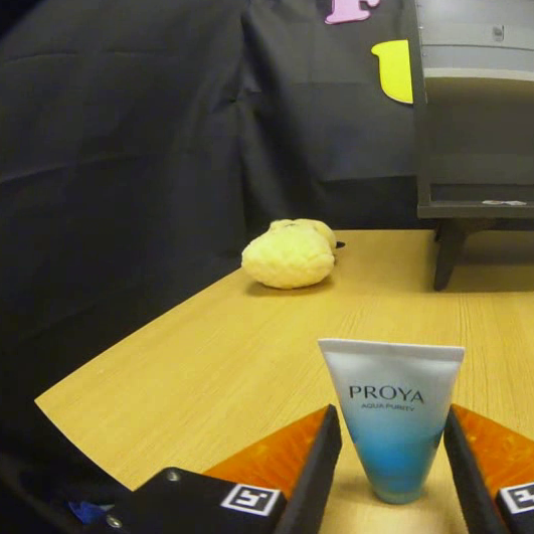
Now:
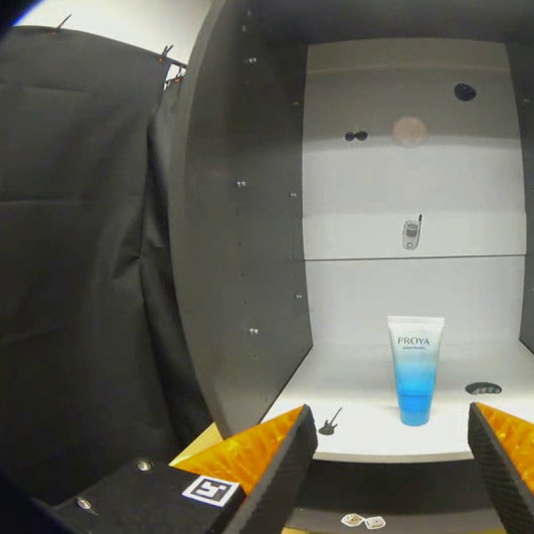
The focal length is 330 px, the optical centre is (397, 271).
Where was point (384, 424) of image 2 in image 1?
hidden
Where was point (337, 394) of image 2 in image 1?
hidden
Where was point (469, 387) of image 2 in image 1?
out of view
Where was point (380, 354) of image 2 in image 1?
hidden
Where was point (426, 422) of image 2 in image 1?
out of view
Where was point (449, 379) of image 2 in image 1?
out of view
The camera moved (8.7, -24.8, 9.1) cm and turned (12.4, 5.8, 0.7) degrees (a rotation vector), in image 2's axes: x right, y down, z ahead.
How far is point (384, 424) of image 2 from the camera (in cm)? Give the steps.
Match in image 1: hidden, so can't triangulate
Estimated depth: about 31.5 cm
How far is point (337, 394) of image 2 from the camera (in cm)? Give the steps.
Match in image 1: hidden, so can't triangulate
Estimated depth: about 37.4 cm
